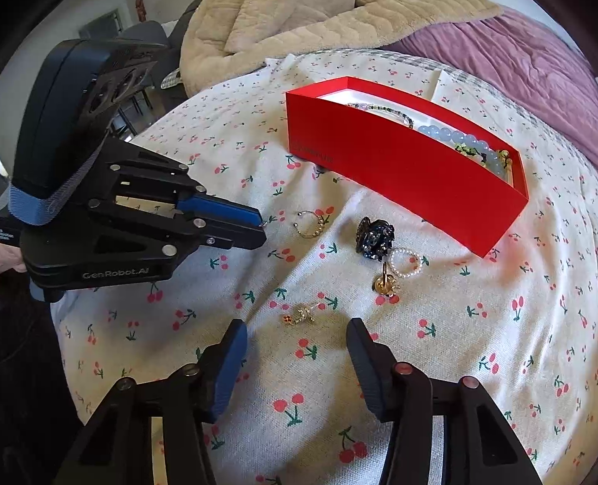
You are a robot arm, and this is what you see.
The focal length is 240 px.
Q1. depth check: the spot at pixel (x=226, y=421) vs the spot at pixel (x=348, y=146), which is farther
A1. the spot at pixel (x=348, y=146)

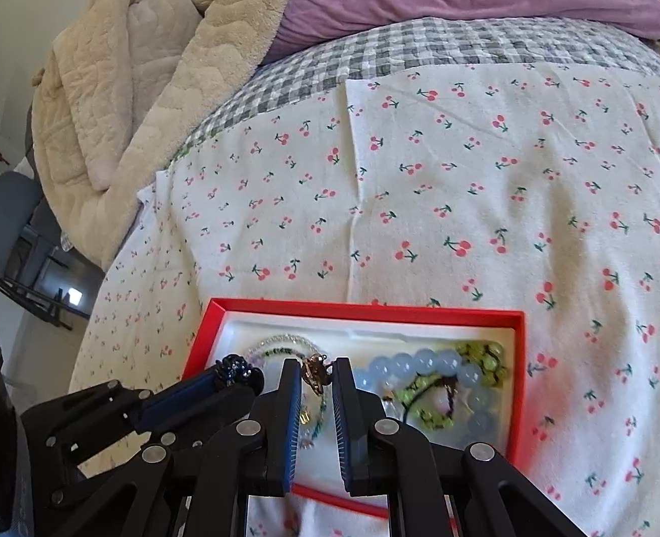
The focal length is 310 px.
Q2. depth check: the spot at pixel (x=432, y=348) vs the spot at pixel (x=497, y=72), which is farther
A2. the spot at pixel (x=497, y=72)

